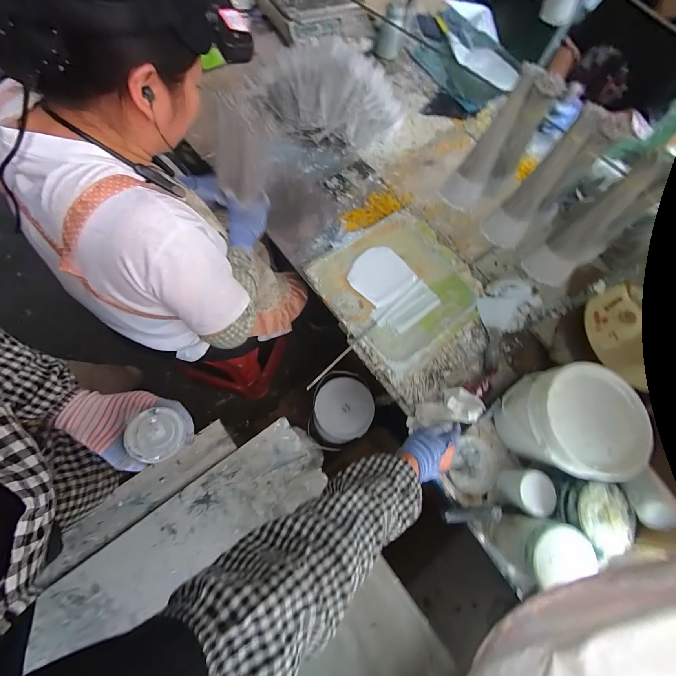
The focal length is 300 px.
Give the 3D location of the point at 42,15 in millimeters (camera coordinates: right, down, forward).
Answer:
(-279, -304, 283)

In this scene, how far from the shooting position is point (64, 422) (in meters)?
0.366

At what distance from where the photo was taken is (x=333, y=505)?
36.4 centimetres

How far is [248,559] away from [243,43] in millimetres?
640

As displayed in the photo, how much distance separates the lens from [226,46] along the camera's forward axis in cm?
40.6

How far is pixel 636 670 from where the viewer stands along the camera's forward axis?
0.399m

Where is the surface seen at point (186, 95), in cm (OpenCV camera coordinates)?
(-20.2, -32.3, 40.0)

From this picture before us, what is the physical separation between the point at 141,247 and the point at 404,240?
25.02 inches

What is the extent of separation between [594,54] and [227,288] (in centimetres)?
136.8

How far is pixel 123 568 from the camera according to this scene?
20.75 inches

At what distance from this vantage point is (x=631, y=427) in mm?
510

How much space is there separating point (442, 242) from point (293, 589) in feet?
2.682

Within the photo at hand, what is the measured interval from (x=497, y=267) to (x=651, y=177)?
41.3cm

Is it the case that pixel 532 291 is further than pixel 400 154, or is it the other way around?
pixel 400 154

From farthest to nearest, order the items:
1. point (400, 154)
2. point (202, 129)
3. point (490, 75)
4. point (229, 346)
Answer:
point (490, 75)
point (400, 154)
point (202, 129)
point (229, 346)

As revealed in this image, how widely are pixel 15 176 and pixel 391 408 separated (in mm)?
983

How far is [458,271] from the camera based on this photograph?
0.786m

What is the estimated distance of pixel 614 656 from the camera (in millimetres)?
416

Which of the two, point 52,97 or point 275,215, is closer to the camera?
point 52,97

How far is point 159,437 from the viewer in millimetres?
325

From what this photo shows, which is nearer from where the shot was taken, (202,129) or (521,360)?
(521,360)

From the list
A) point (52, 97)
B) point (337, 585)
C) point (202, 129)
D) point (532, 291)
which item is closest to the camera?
point (337, 585)

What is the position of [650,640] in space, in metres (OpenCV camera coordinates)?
(0.442, 0.427, 0.425)
